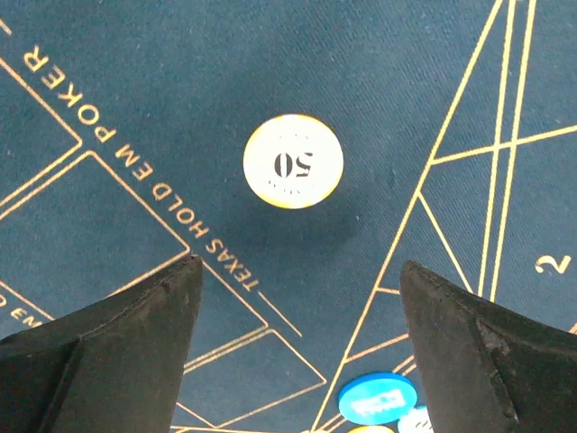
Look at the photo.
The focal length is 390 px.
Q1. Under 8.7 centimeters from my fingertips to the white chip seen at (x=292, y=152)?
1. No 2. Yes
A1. 2

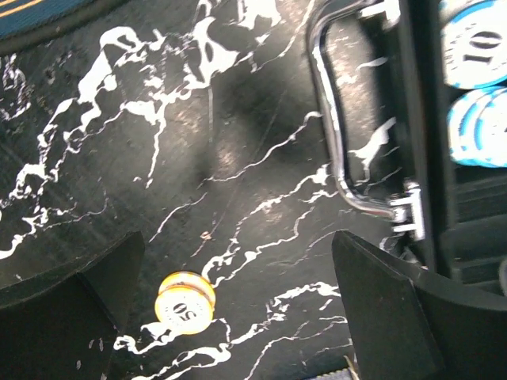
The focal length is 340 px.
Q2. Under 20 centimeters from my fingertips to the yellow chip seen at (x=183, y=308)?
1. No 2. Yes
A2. 2

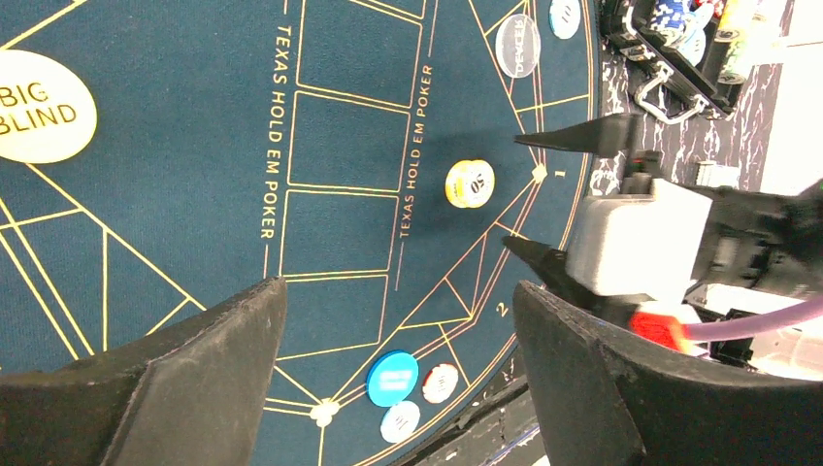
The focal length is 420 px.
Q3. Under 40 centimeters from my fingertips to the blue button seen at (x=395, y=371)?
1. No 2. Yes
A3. 2

